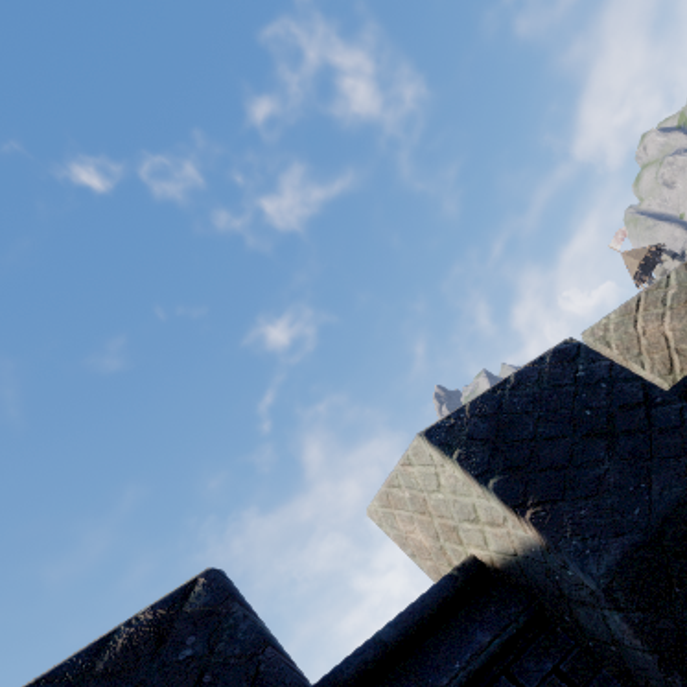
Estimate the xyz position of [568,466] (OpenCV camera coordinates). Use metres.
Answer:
(1.13, 0.62, 2.77)

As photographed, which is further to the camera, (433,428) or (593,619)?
(433,428)

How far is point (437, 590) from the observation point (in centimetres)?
288

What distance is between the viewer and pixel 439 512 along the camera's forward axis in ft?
10.4

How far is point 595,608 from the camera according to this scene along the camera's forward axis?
91.3 inches

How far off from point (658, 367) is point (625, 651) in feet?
9.11

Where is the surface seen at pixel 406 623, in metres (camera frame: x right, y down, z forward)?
(0.31, 1.39, 2.75)

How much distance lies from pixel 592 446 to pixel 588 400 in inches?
14.1

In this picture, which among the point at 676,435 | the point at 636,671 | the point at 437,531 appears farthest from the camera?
the point at 437,531

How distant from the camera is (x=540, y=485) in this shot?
270cm

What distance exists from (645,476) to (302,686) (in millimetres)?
1860

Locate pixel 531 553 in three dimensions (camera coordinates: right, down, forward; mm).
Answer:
(884, 987, 2563)

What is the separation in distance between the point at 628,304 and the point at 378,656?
3556 mm

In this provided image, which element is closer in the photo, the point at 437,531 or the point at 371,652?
the point at 371,652

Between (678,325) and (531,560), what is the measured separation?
111 inches

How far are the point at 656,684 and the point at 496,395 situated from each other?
1.62 m

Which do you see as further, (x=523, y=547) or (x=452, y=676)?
(x=523, y=547)

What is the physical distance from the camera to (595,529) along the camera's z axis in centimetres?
247

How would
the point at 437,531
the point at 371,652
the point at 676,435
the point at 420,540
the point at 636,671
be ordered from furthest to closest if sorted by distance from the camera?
the point at 420,540
the point at 437,531
the point at 676,435
the point at 371,652
the point at 636,671

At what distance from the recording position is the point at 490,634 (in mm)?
2557

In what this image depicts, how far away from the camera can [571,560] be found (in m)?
2.37

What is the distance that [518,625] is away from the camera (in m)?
2.58

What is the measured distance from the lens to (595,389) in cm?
321
